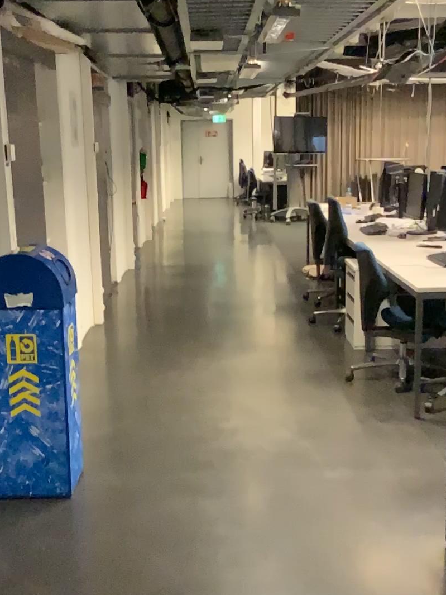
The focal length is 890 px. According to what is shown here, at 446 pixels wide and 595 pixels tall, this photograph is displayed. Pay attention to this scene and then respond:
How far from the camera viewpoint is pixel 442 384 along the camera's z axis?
491cm

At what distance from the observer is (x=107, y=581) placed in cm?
310

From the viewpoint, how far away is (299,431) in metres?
4.66

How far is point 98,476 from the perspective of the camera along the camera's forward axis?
410cm

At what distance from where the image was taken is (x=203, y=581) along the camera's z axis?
10.2 feet

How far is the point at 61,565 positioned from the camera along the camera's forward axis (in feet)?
10.6

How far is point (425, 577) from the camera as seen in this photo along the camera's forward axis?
309 cm

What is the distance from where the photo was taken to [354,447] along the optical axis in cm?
440

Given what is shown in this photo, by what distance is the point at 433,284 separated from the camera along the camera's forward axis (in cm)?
498
